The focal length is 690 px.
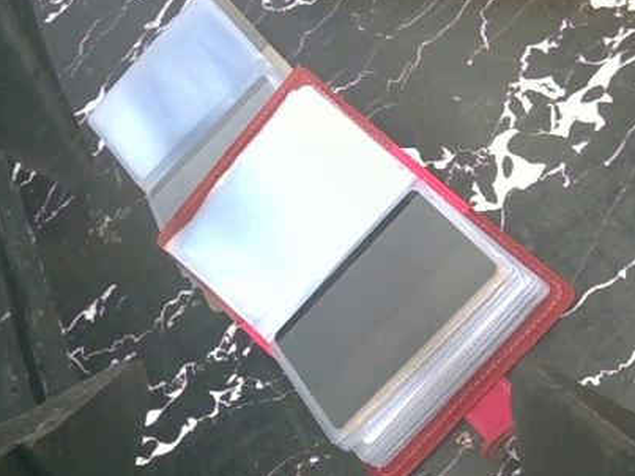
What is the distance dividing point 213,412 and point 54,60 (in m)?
0.292

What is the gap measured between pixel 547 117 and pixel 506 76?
1.13 inches

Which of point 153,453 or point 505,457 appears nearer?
point 505,457

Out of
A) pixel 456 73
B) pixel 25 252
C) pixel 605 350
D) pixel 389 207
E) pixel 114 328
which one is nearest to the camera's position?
pixel 605 350

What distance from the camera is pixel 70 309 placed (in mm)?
389

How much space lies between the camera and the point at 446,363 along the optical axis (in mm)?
244

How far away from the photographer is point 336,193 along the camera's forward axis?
11.36 inches

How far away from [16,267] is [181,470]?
0.193m

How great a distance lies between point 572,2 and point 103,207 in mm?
270

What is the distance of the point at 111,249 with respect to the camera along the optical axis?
388mm

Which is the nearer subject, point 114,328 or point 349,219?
point 349,219

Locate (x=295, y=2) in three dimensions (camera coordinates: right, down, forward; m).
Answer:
(-0.012, -0.126, 0.377)

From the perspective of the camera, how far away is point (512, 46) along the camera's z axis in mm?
298

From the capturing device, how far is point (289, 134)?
0.294m

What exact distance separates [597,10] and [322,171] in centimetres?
13.1

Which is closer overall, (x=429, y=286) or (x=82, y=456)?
(x=82, y=456)

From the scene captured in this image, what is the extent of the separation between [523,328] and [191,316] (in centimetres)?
16.7

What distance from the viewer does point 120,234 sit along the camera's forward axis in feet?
1.272

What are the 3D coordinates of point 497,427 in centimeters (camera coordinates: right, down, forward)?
(6.5, 6.9, 24.2)

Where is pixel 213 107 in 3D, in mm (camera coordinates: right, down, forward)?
(-53, -66, 360)

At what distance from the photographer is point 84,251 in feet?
1.309

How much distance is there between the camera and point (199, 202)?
30.6 cm

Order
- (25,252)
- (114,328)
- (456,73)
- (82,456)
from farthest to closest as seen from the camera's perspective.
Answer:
(25,252)
(114,328)
(456,73)
(82,456)
